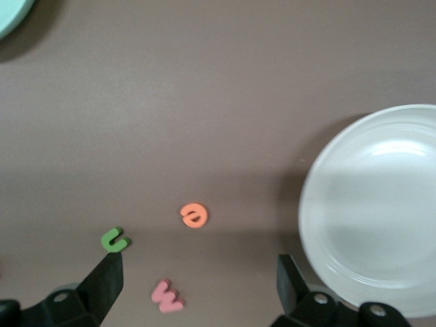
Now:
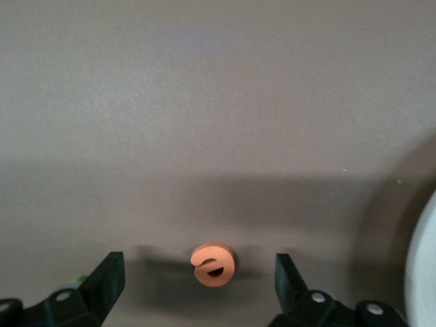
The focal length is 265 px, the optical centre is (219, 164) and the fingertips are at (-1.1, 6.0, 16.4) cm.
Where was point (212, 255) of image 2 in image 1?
[194, 209]
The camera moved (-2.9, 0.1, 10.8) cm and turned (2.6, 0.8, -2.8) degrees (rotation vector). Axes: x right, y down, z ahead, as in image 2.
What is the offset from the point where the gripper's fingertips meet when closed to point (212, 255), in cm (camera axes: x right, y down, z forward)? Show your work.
In image 1: (194, 209)
Lens distortion: small
Corrected for the turn = (194, 209) rotated by (-2.6, -0.8, 2.8) degrees = (188, 220)
Parallax in y = 220 - 255 = -35 px
Pixels from centre = 220 - 164 = 56 px
Depth = (focal length * move down - pixels from centre * move ahead) / parallax = (265 * 0.1 - 56 * 10.8) / (-35) = (26.5 - 604.8) / (-35) = -578.3 / (-35) = 16.5 cm
Right of the camera = (x - centre x) * depth / focal length = (212 - 219) * 16.5 / 265 = -0.4 cm
Down from the camera = (y - centre y) * depth / focal length = (255 - 164) * 16.5 / 265 = 5.7 cm
From the fingertips = (right, down, depth) - fingertips = (-0.4, 5.7, 16.5) - (-1.1, 6.0, 16.4) = (0.7, -0.3, 0.1) cm
Between the fingers? yes
